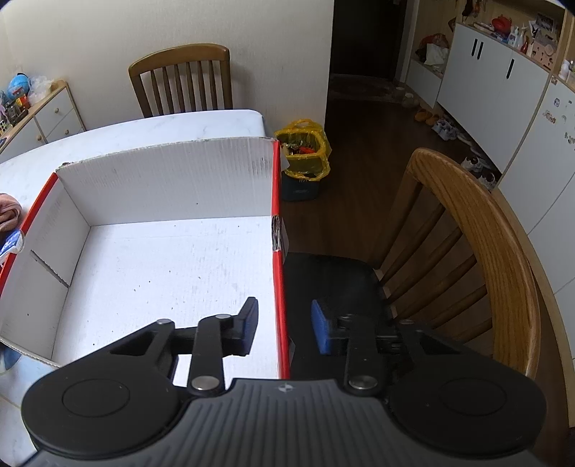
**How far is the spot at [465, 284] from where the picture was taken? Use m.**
0.999 metres or so.

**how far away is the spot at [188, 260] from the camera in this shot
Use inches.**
Close to 11.1 inches.

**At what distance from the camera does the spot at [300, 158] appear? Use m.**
The depth is 1.121 metres.

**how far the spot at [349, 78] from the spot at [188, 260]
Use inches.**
It's about 108.1 inches.

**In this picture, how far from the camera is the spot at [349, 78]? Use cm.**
Somewhere near 232.4 centimetres.

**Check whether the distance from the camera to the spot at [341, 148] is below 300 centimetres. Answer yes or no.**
yes

